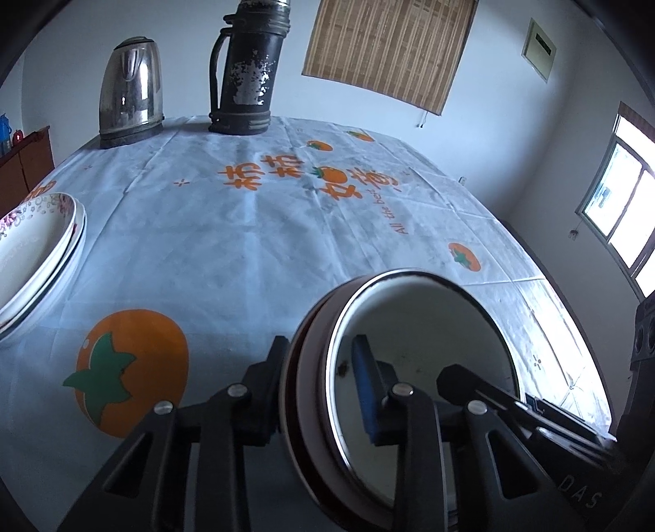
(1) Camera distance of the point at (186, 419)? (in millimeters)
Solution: 64 mm
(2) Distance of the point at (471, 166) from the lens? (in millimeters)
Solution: 2015 mm
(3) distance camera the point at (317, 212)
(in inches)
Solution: 10.6 in
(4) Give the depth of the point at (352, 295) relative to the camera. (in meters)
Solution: 0.098 m
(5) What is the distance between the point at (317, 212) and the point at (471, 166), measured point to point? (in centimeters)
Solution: 256.7 cm
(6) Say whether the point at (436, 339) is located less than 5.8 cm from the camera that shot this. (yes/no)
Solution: no
